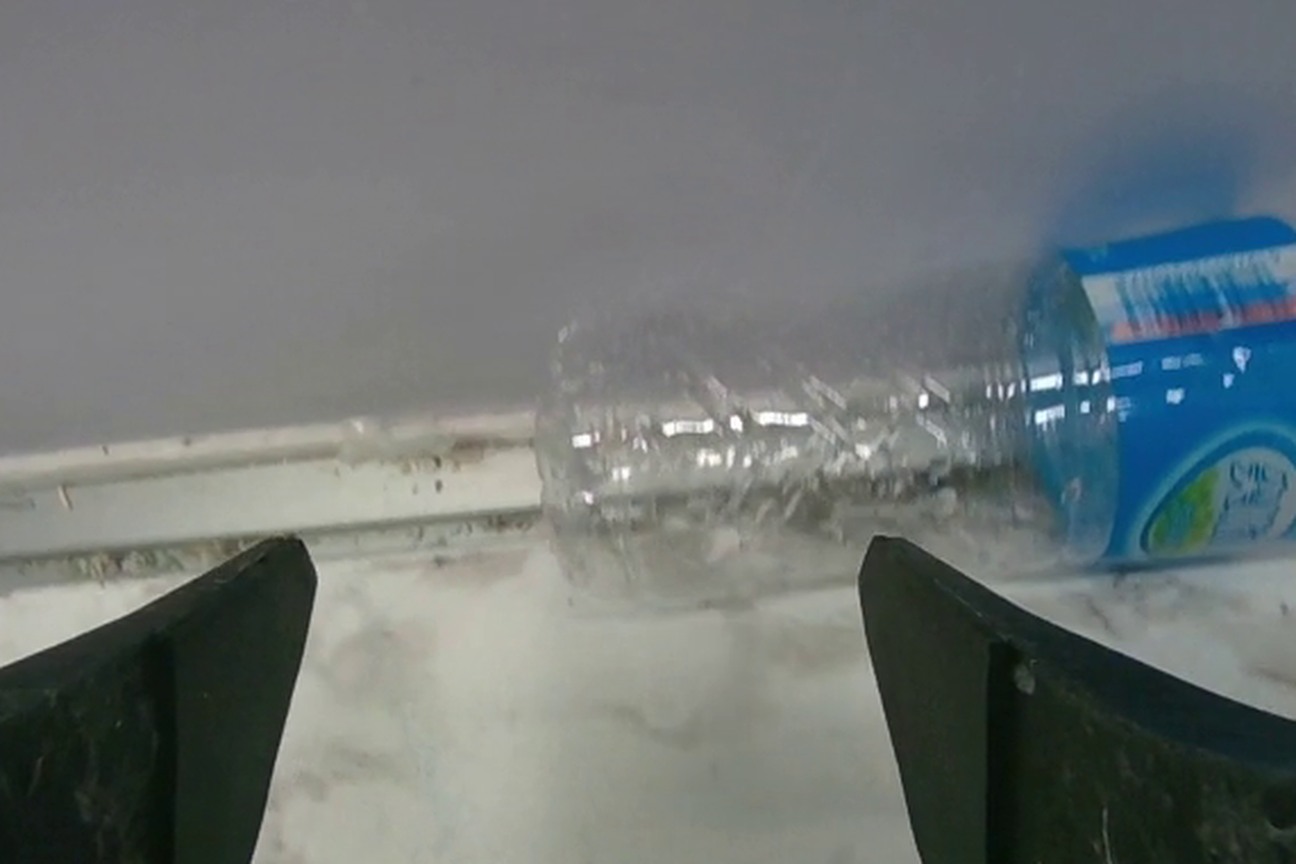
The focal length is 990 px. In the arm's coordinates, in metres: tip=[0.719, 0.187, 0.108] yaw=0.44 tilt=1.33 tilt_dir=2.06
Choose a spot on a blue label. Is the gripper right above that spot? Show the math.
Blue label: pixel (1183, 327)
Where the gripper would land: (675, 674)
Gap right in the picture ≈ 0.101 m
Gap up in the picture ≈ 0.040 m
Picture right, in the arm's axes = (cos(yaw), sin(yaw)) = (cos(0.44), sin(0.44)) = (0.905, 0.426)
Picture up, in the arm's axes = (-sin(yaw), cos(yaw)) = (-0.426, 0.905)
Move = gap right × picture right + gap up × picture up = 0.101 × (0.905, 0.426) + 0.040 × (-0.426, 0.905) = (0.074, 0.079) m
Goal = tip + move = (0.719, 0.187) + (0.074, 0.079) = (0.793, 0.266) m
Distance to move = √(0.074² + 0.079²) = 0.108 m
Lined up (within 0.02 m)? 0.108 ≥ 0.02, so no
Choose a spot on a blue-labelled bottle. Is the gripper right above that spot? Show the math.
Blue-labelled bottle: pixel (1217, 391)
Where the gripper would land: (675, 674)
Gap right in the picture ≈ 0.104 m
Gap up in the picture ≈ 0.028 m
Picture right, in the arm's axes = (cos(yaw), sin(yaw)) = (cos(0.44), sin(0.44)) = (0.905, 0.426)
Picture up, in the arm's axes = (-sin(yaw), cos(yaw)) = (-0.426, 0.905)
Move = gap right × picture right + gap up × picture up = 0.104 × (0.905, 0.426) + 0.028 × (-0.426, 0.905) = (0.082, 0.070) m
Goal = tip + move = (0.719, 0.187) + (0.082, 0.070) = (0.801, 0.257) m
Distance to move = √(0.082² + 0.070²) = 0.108 m
Lined up (within 0.02 m)? 0.108 ≥ 0.02, so no
